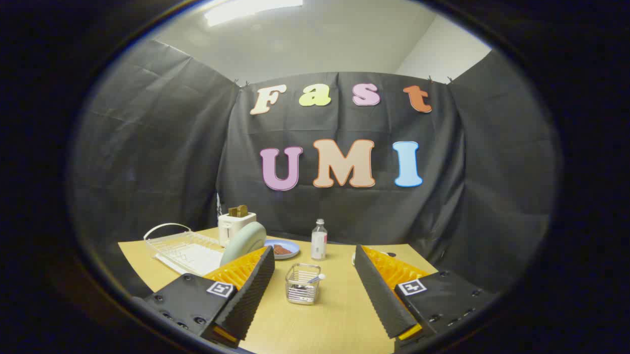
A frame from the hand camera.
Question: How far does the spot at column 274, row 182 lie from the point of view of this shot? Answer in cm. Use a full sentence.
Answer: The spot at column 274, row 182 appears at a camera distance of 104 cm.

Question: Can you tell me whether the small bottle or the spot at column 281, row 136 is closer to the camera? Use a full sentence.
Answer: When the small bottle and the spot at column 281, row 136 are compared by distance to the camera, the closer is the small bottle.

Question: Where in the image do you see a blue dish, and how far from the camera (in cm)?
Answer: column 294, row 251, 63 cm

